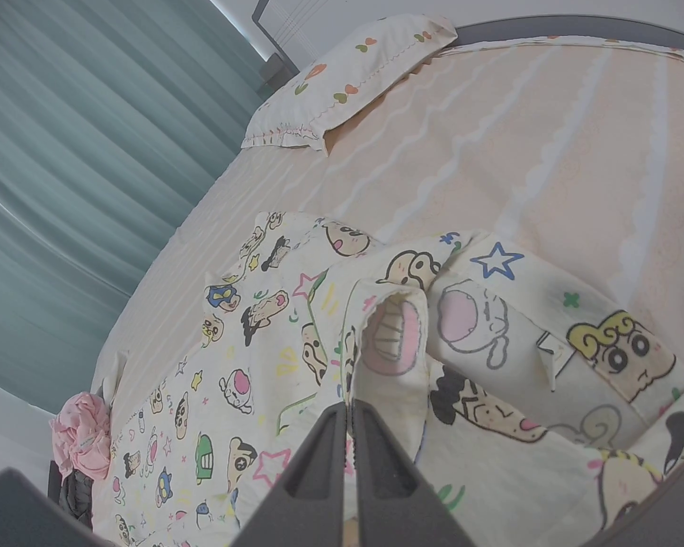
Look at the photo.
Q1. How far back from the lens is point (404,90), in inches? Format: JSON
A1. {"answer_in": 13.7}

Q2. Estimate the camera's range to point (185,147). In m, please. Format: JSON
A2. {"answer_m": 1.152}

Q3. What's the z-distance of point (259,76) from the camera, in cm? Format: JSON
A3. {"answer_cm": 118.2}

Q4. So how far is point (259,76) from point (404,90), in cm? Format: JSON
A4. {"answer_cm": 134.2}

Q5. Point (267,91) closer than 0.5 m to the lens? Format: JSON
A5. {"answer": false}

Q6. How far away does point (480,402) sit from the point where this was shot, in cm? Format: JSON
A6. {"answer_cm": 8.2}

